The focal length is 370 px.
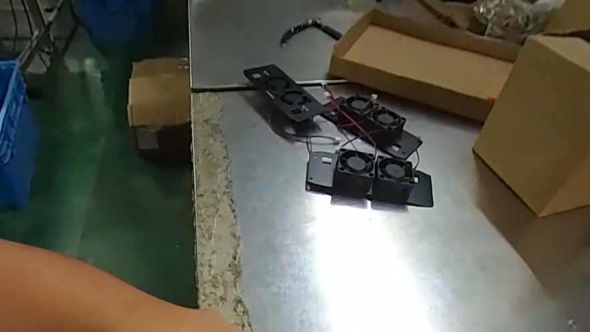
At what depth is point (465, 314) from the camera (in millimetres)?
312

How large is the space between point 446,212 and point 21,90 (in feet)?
5.746

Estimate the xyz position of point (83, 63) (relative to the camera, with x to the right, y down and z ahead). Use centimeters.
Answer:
(-115.4, -55.6, 204.4)

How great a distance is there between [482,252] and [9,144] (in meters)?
1.477

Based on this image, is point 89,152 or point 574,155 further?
point 89,152

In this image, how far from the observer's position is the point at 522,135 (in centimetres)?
41.1

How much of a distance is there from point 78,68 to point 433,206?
7.202 feet

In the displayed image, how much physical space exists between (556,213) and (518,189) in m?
0.043

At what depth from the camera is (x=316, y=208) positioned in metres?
0.389

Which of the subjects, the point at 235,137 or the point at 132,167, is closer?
the point at 235,137

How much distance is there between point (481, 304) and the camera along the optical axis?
319mm

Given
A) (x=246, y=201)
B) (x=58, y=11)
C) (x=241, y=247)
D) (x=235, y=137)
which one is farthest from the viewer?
(x=58, y=11)

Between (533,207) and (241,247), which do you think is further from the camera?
(533,207)

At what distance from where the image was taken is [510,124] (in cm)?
42.6

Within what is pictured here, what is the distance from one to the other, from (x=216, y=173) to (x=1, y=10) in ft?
6.771

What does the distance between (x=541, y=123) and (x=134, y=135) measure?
1.555 metres

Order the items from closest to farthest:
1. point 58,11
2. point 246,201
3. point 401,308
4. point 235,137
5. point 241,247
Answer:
point 401,308 → point 241,247 → point 246,201 → point 235,137 → point 58,11

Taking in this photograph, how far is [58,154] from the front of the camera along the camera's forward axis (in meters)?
1.704

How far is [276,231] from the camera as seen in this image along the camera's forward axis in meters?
0.364

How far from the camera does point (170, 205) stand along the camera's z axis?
62.42 inches

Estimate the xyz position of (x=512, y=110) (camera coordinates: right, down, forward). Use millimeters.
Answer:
(242, -62, 418)

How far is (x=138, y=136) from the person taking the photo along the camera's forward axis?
1613 mm

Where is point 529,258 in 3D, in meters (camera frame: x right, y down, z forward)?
(0.267, 0.106, 0.427)
